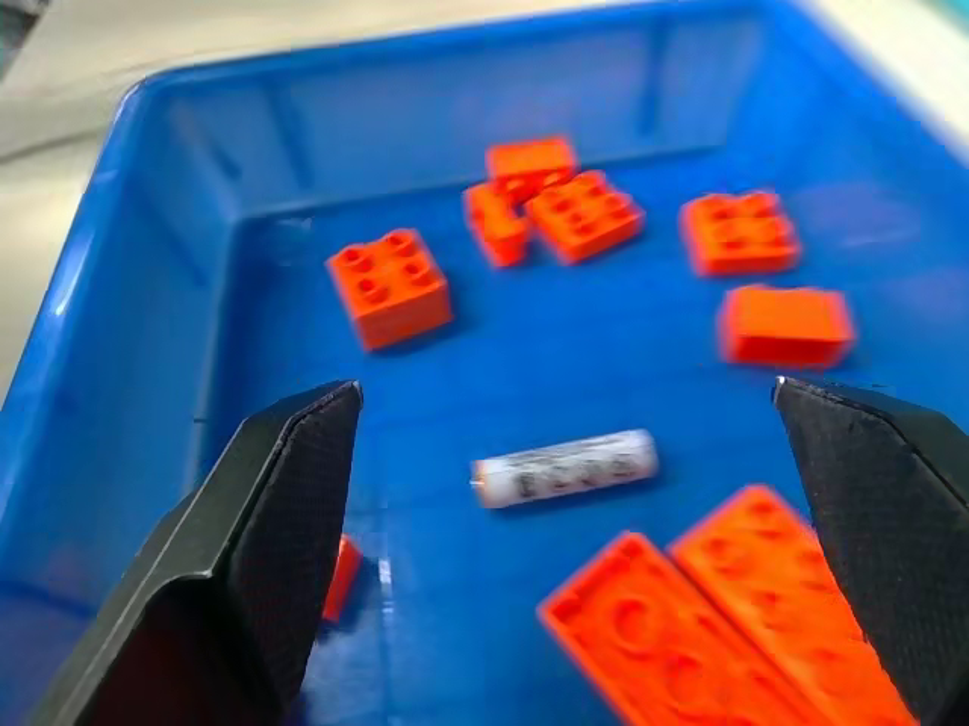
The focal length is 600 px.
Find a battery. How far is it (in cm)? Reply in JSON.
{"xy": [563, 468], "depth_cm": 16.4}
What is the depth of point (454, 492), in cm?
17.2
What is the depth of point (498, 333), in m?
0.206
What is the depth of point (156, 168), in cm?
20.1
